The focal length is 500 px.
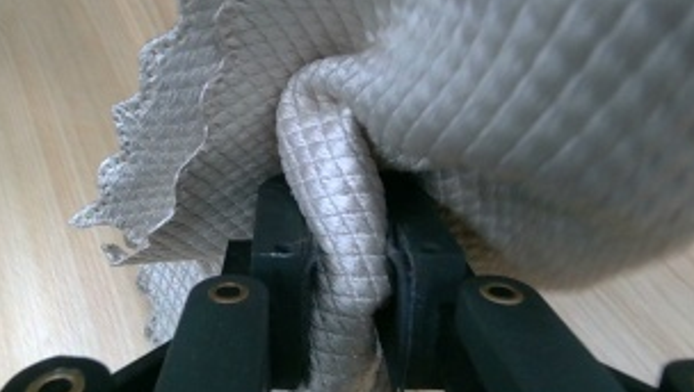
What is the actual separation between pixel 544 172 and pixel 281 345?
44 mm

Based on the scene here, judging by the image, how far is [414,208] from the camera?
3.30 inches

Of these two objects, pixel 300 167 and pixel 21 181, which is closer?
pixel 300 167

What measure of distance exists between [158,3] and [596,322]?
0.186 meters

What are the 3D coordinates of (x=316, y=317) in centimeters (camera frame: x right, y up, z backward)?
(-0.5, -1.9, -7.9)

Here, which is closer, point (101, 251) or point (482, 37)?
point (482, 37)

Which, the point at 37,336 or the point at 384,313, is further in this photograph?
the point at 37,336

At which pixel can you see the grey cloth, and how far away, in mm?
(514, 80), 62 mm

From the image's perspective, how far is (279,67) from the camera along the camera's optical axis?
0.259ft

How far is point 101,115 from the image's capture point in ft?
0.563

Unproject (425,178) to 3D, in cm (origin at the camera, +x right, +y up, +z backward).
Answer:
(1.3, 0.3, -8.8)

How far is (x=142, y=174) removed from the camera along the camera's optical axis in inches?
3.78

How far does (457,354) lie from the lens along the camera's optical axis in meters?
0.073

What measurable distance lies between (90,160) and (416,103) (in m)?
0.135

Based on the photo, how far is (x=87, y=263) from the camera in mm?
148

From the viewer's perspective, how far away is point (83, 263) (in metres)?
0.148

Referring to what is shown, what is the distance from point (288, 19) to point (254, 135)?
0.070 feet

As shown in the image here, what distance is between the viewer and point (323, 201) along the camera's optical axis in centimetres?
7.8
